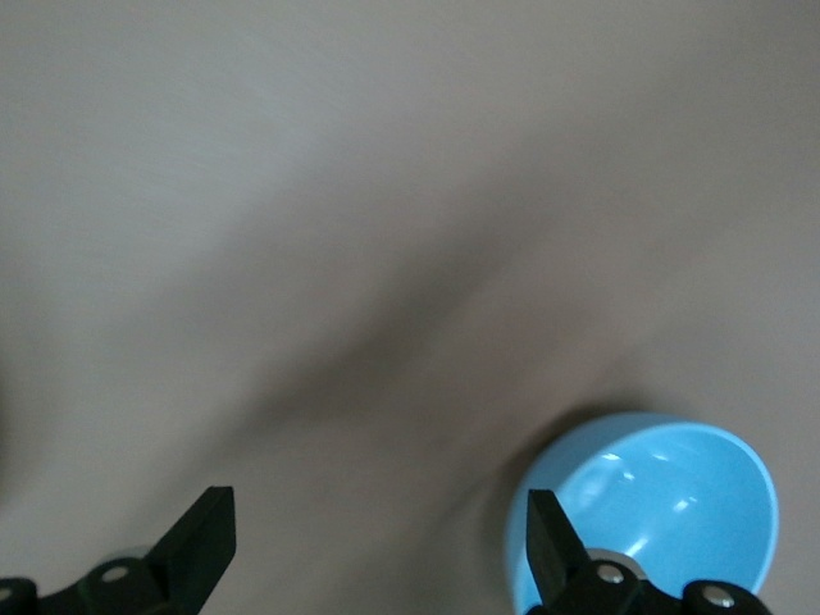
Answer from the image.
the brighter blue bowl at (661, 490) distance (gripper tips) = 19 cm.
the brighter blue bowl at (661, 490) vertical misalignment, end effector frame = Down by 5 cm.
